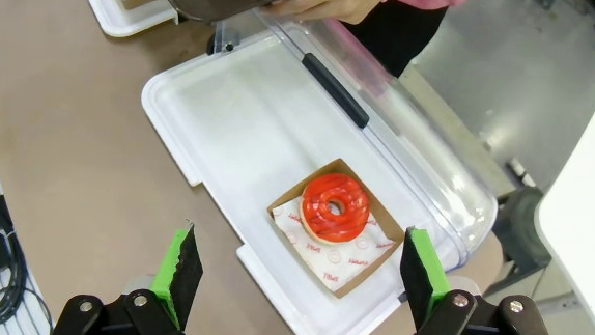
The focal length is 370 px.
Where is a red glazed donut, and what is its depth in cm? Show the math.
Location: (337, 188)
Edge pixels: (335, 173), (335, 243)
Apparent span = 243 - 173 = 70 px
True span ~ 9.1 cm
Depth = focal length * true span / apparent span = 370 * 9.1 / 70 = 48.1 cm
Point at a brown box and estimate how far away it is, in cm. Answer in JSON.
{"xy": [390, 226], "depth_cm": 48.4}
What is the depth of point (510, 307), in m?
0.081
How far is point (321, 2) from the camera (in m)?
0.383
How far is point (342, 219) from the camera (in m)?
0.467
